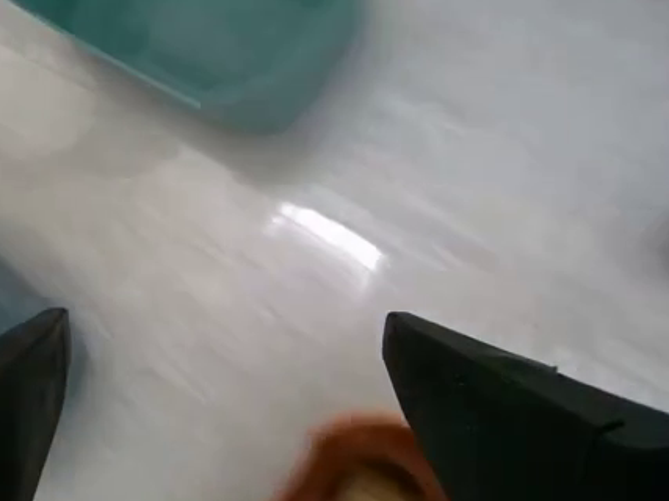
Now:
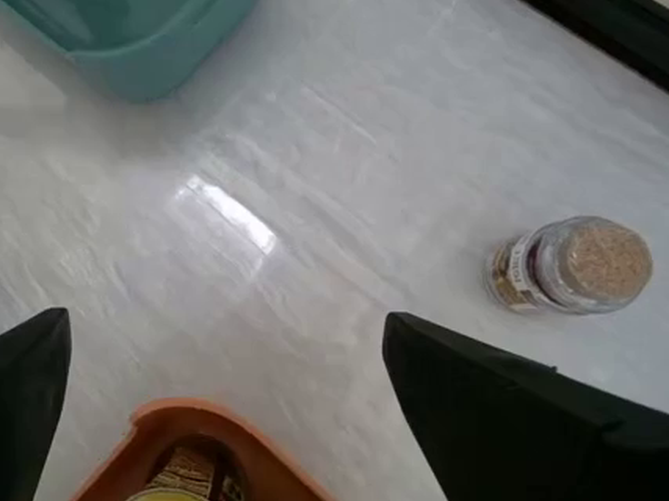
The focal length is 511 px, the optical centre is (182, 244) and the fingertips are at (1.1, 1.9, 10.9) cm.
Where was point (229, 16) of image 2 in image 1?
[336, 40]
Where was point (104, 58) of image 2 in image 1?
[226, 98]
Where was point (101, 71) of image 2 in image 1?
[224, 110]
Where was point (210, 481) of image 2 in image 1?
out of view
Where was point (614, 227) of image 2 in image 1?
out of view
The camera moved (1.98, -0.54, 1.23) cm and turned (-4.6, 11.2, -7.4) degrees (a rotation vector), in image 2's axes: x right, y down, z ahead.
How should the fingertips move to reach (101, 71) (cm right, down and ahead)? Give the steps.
Same point in image 1: (224, 110)
Lens distortion: small
Without the rotation = (224, 110) rotated by (4.6, -11.2, 7.4) degrees = (144, 65)
Disparity in x = 144 - 101 = 43 px
Pixels from centre = 144 - 182 = -38 px
Depth = (focal length * move right - pixels from centre * move ahead) / disparity = (511 * 1.98 - (-38) * 1.23) / 43 = (1011.78 - (-46.74)) / 43 = 1058.52 / 43 = 24.6 cm
Right of the camera = (x - centre x) * depth / focal length = (101 - 182) * 24.6 / 511 = -3.9 cm
Down from the camera = (y - centre y) * depth / focal length = (71 - 244) * 24.6 / 511 = -8.3 cm
Offset = (right, down, depth) - fingertips = (-3.9, -8.3, 24.6) - (1.1, 1.9, 10.9) = (-5.0, -10.2, 13.7) cm
Between the fingers? no
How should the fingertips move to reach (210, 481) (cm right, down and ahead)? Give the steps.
Same point in image 1: out of view, so can't triangulate
Estimated depth ≈ 18.4 cm
Right of the camera = (x - centre x) * depth / focal length = (210 - 182) * 18.4 / 511 = 1.0 cm
Down from the camera = (y - centre y) * depth / focal length = (481 - 244) * 18.4 / 511 = 8.5 cm
Offset = (right, down, depth) - fingertips = (1.0, 8.5, 18.4) - (1.1, 1.9, 10.9) = (-0.1, 6.6, 7.5) cm
Between the fingers? no
